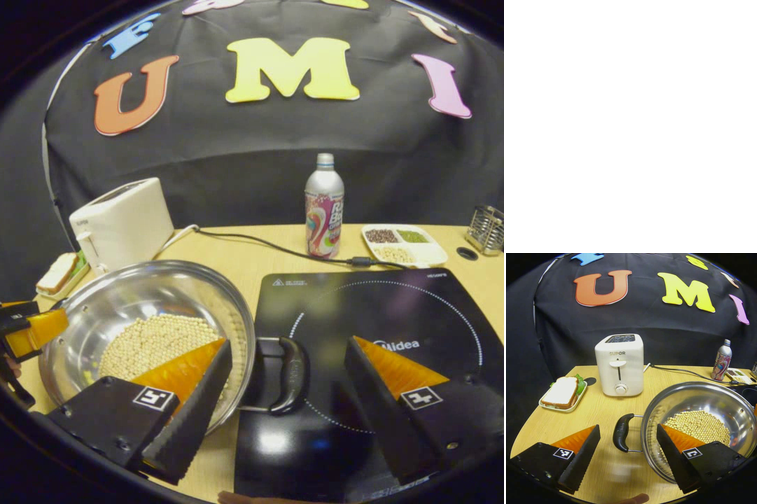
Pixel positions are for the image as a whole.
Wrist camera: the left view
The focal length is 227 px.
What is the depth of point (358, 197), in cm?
61.0
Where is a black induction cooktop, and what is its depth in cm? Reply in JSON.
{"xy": [397, 315], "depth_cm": 21.6}
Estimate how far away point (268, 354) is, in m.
0.192
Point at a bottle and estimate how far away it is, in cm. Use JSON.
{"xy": [324, 206], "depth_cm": 35.1}
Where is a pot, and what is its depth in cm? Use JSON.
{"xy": [151, 295], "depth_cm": 26.0}
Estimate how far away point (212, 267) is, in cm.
40.2
